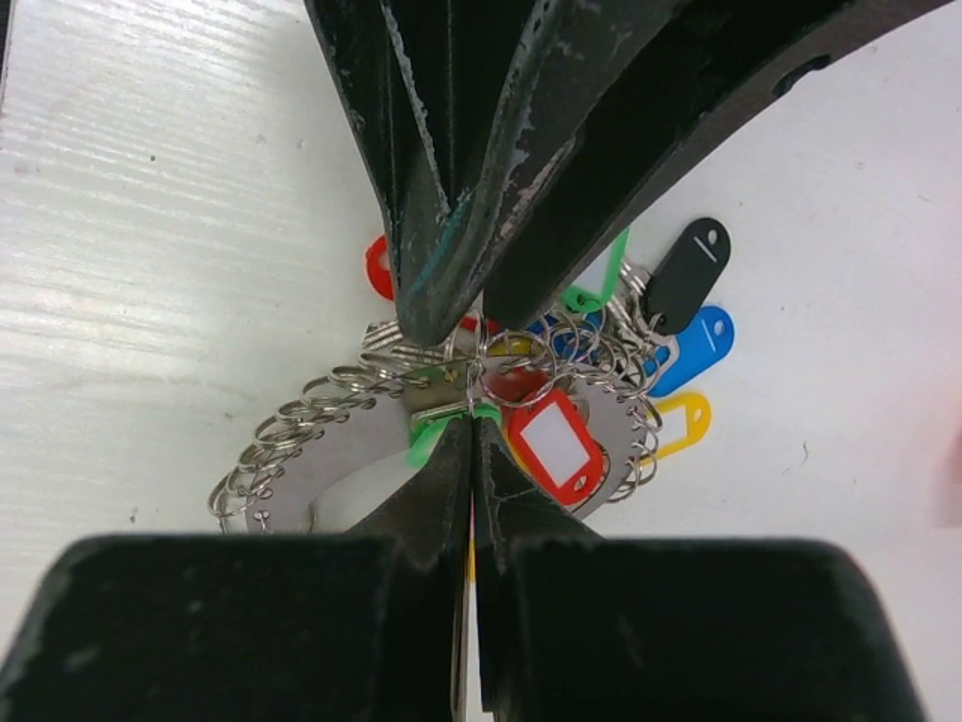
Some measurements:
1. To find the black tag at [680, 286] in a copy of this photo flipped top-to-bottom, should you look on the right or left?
right
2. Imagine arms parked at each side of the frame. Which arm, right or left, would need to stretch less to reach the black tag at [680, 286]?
right
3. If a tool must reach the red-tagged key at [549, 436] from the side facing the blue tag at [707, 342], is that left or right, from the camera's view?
right
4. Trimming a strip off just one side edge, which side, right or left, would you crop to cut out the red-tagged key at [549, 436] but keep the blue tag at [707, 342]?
left
